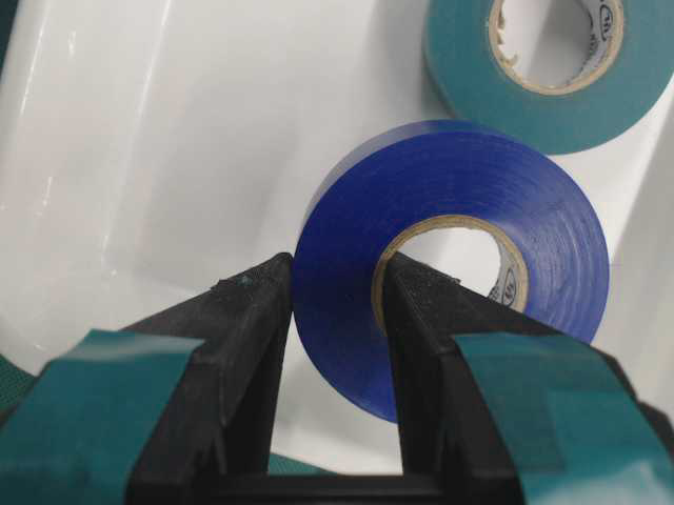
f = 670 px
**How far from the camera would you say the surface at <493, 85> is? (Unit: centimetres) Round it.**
Close to 19 centimetres.

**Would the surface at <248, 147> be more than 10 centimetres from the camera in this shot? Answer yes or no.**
Yes

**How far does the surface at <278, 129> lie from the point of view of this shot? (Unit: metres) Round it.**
0.21 metres from the camera.

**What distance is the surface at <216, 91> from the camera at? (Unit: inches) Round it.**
8 inches, roughly.

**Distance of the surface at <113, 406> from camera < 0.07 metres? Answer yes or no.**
No

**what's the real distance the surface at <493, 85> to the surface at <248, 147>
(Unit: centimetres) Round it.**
I'd say 8 centimetres.

